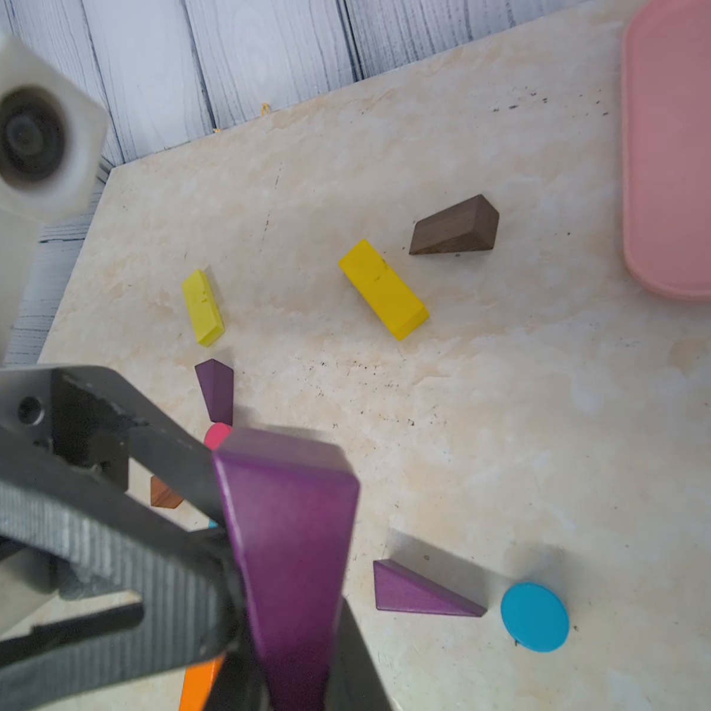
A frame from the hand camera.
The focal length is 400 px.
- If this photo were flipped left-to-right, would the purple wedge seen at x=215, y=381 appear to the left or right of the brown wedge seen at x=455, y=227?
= right
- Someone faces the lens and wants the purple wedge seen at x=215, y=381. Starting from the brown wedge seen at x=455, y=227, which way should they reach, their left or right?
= right
